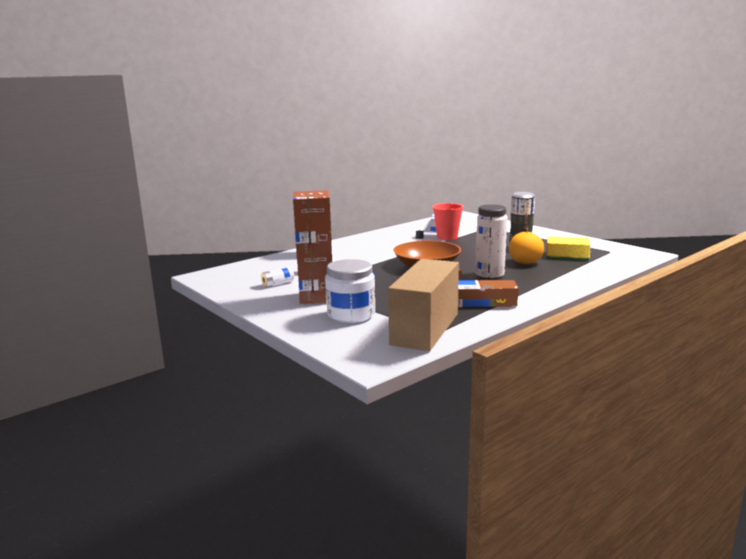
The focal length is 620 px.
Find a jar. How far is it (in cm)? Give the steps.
Position in the image: (350, 290)
Edges: (349, 258), (350, 322)
Span in the image = √((350 - 349)² + (322 - 258)²) = 64 px
Physical span ≈ 11.3 cm
Depth = focal length · physical span / span in the image = 620 · 11.3 / 64 = 109.5 cm
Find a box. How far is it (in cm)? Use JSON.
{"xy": [423, 303], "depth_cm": 94.9}
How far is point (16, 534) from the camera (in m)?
1.965
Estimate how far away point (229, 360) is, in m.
3.111
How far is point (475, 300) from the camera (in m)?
1.140
